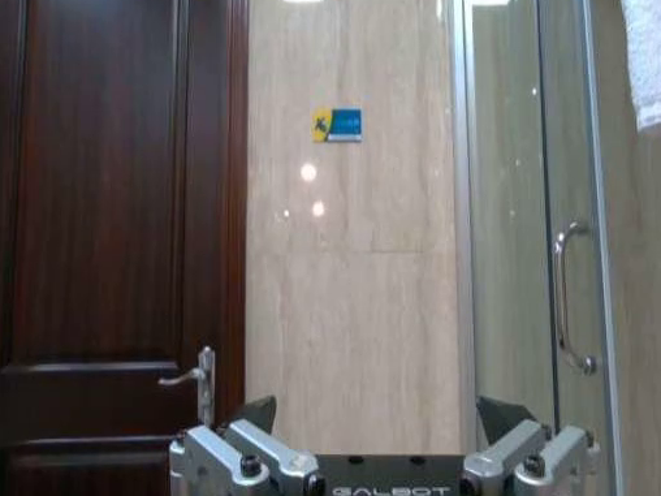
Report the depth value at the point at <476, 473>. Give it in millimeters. 119 millimeters
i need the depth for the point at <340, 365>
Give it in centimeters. 95.7 centimeters
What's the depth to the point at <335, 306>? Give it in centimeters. 97.1 centimeters
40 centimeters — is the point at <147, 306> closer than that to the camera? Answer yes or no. no
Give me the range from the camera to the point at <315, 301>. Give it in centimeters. 97.2 centimeters
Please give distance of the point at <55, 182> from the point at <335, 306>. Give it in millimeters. 763 millimeters
